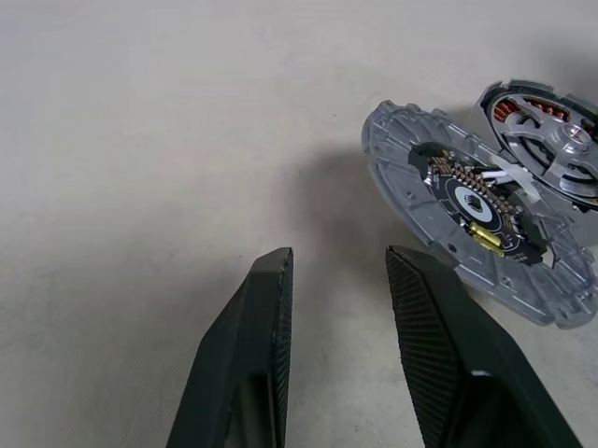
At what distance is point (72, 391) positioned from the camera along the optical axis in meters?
0.106

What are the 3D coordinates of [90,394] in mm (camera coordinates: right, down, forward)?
(-61, 49, 107)

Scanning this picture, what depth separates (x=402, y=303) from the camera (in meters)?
0.106

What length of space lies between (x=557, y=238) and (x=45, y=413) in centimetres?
18.0

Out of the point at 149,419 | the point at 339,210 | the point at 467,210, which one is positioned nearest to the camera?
the point at 149,419

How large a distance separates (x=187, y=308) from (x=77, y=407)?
1.62 inches

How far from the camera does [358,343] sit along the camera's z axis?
13.5 cm

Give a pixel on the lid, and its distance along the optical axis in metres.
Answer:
[468, 218], 0.128 metres

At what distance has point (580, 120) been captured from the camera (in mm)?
180

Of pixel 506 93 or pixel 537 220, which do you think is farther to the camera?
pixel 506 93

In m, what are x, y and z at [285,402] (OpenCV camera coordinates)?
(-0.003, 0.038, 0.079)

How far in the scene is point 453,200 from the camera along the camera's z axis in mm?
131

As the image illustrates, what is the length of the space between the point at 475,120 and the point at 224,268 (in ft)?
0.456

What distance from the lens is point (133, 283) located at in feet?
0.420

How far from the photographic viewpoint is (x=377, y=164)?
0.371 feet

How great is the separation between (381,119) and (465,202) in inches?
1.70

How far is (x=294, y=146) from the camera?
0.181 meters

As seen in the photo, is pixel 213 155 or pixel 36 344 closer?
pixel 36 344
